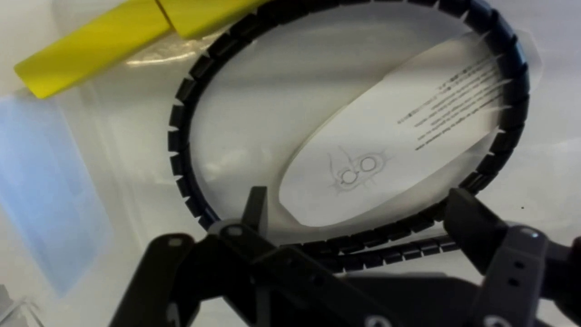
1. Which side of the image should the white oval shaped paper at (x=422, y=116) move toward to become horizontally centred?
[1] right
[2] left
2
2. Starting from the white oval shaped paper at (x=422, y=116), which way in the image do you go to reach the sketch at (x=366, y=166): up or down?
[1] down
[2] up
1
